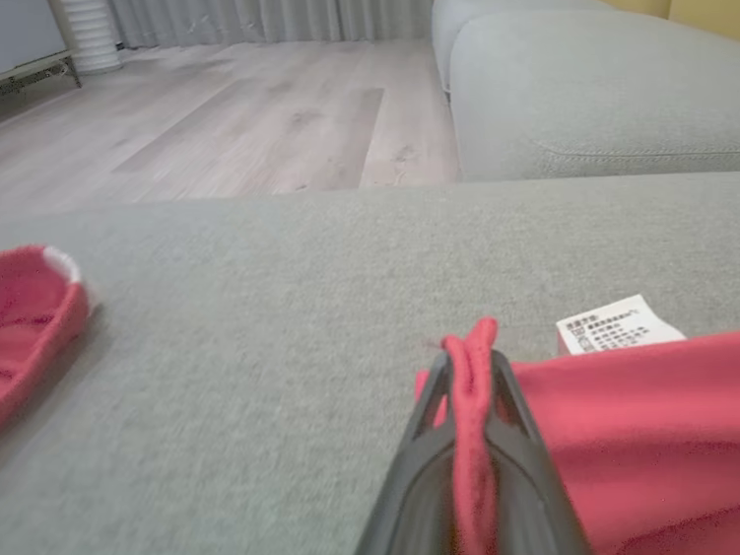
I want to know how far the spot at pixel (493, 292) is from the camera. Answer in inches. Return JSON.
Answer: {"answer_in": 7.8}
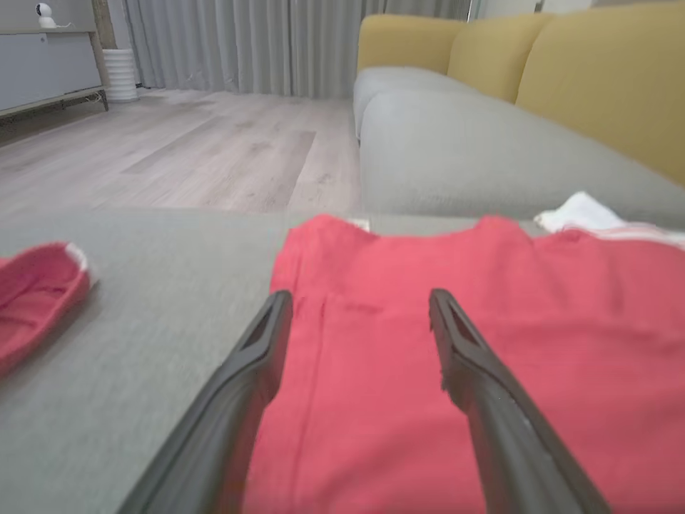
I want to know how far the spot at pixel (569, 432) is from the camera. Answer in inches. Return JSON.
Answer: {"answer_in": 5.3}
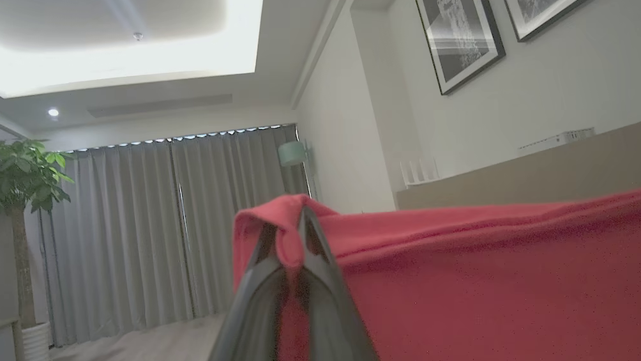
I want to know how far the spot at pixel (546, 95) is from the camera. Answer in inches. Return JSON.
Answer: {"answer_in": 50.5}
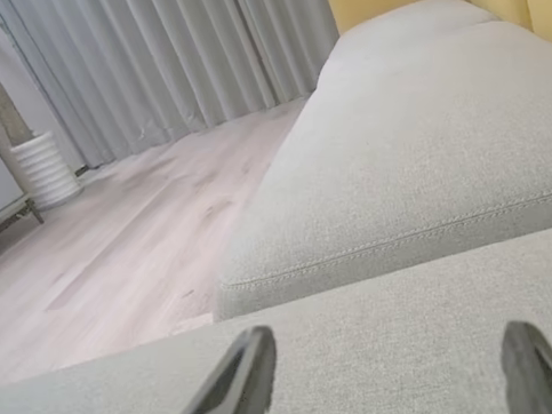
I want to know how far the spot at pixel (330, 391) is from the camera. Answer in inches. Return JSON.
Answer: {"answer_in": 11.1}
